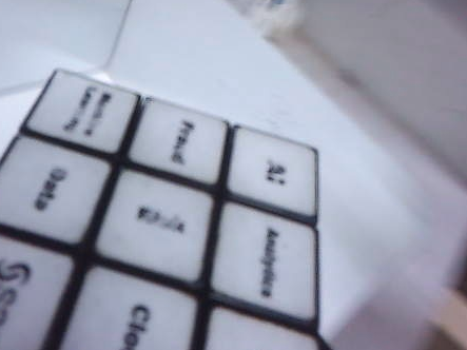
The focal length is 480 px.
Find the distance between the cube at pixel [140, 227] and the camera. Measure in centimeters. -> Approx. 7.7 centimeters.
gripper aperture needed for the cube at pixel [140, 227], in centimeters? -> Approx. 1.7 centimeters.
